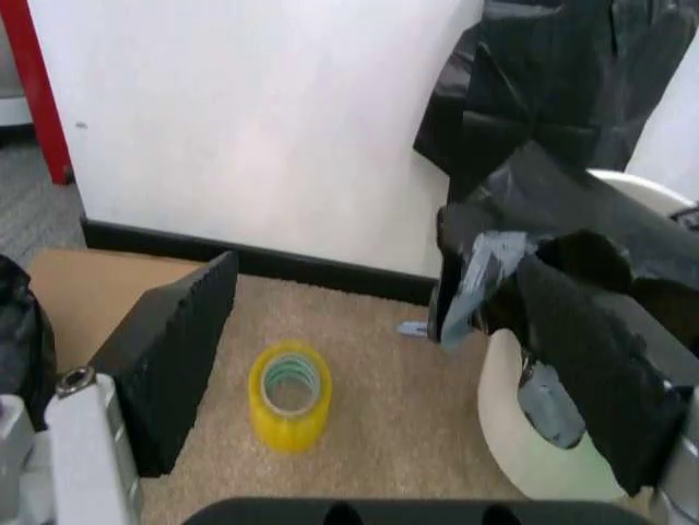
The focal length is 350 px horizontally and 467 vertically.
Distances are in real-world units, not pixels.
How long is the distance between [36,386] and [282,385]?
0.970ft

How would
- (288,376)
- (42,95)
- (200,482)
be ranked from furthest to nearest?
(42,95) → (288,376) → (200,482)

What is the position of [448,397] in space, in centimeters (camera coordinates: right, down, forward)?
(16.5, 16.2, 58.4)

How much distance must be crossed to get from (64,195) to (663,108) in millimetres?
1114

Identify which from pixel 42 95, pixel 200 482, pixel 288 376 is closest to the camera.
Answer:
pixel 200 482

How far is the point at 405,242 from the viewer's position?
64.6 centimetres

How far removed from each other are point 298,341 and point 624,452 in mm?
493

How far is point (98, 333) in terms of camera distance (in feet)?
1.60

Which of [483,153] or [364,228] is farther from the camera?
[364,228]

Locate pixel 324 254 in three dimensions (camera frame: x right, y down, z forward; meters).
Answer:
(-0.046, -0.019, 0.662)

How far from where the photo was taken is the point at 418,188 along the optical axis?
0.60 m

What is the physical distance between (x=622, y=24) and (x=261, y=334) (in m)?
0.61

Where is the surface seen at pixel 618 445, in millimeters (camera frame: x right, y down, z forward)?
(63, 31, 81)

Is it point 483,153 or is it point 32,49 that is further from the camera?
point 32,49

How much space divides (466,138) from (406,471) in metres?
0.36

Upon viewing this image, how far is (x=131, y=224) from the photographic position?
2.099ft

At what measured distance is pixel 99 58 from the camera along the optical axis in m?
0.51

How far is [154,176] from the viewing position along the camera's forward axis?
1.952ft

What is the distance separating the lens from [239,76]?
51.9 centimetres

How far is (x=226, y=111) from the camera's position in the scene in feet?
1.78

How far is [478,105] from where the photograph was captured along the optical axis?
470mm

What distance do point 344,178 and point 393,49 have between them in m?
0.17

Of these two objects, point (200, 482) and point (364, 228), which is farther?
point (364, 228)
